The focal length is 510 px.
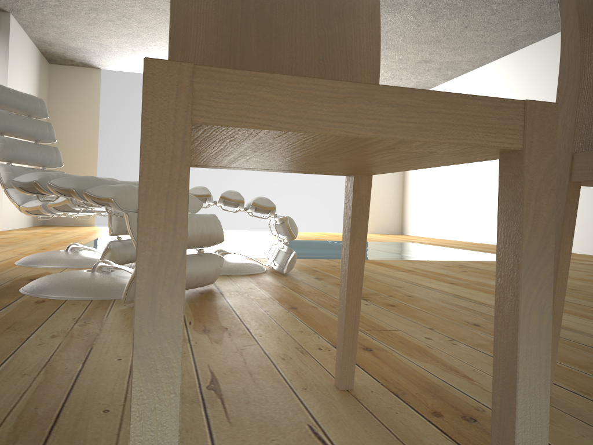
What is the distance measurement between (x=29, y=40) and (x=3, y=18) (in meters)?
0.87

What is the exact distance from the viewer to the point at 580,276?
3059 mm

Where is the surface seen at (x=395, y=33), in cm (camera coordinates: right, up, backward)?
(115, 202, -597)

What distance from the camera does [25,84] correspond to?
6.51 m

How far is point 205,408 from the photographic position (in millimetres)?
819

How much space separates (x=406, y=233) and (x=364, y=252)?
843 cm

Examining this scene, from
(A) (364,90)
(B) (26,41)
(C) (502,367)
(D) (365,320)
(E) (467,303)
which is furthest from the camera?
(B) (26,41)

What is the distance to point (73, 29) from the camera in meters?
6.24

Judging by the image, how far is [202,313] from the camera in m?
1.58

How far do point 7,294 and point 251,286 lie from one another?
90 centimetres

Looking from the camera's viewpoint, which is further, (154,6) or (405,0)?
(154,6)

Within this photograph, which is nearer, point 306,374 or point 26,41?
point 306,374

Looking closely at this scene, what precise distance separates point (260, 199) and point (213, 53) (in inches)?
69.9

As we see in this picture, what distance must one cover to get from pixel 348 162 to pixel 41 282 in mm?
1544

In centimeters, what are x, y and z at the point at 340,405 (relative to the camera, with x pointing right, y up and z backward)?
(7, -33, -85)

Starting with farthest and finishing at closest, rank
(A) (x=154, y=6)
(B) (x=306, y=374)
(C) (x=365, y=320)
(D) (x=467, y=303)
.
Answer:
(A) (x=154, y=6) > (D) (x=467, y=303) > (C) (x=365, y=320) > (B) (x=306, y=374)

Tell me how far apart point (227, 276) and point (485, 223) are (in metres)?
5.29

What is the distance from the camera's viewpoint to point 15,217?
6292mm

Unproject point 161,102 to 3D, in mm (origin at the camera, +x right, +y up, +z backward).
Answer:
(-109, 85, -417)

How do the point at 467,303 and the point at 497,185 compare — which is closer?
the point at 467,303

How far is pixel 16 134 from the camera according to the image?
2.85 metres

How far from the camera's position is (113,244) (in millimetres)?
2546

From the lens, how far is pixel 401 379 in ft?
3.28
